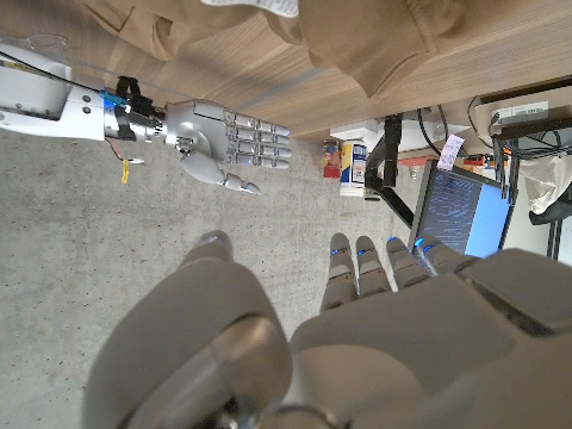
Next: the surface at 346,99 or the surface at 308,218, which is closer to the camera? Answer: the surface at 346,99
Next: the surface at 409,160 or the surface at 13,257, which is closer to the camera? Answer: the surface at 13,257
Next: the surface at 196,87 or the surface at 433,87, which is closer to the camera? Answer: the surface at 433,87
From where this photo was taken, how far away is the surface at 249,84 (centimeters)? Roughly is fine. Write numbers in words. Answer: fifty-seven centimetres
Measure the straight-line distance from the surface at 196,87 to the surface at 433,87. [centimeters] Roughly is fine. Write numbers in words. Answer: forty-nine centimetres
